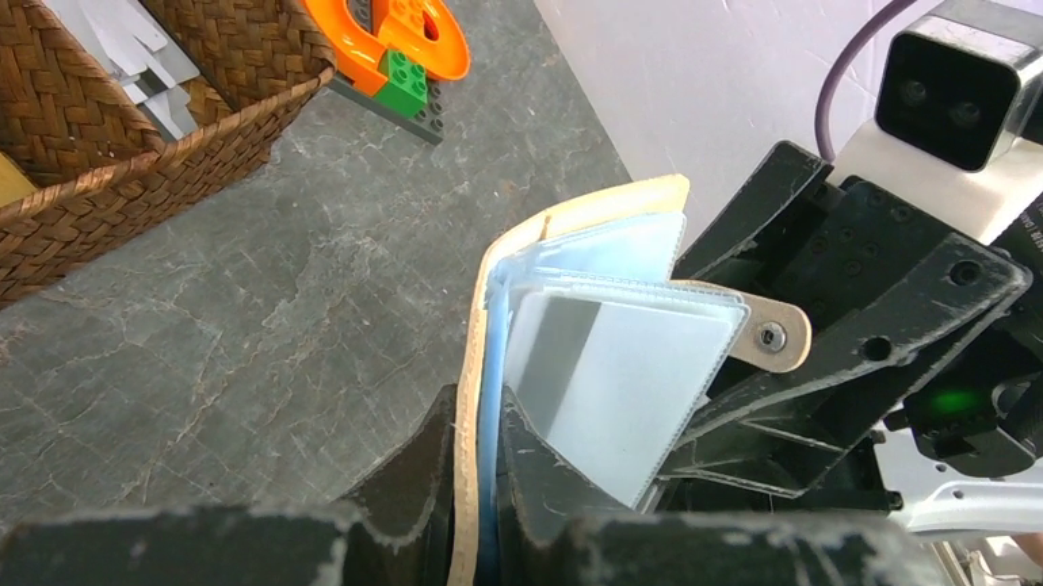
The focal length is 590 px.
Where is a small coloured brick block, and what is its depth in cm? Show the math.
Position in the image: (402, 94)
Endpoints: (382, 72), (427, 99)
Size in pixels = √((427 - 382)² + (99 - 72)²) = 52 px
Physical size ≈ 3.4 cm
Depth = focal length · physical size / size in pixels = 590 · 3.4 / 52 = 38.6 cm
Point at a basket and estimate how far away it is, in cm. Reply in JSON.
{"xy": [0, 57], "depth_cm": 19.8}
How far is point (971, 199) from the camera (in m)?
0.187
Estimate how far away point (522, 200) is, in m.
0.493
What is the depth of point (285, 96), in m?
0.237
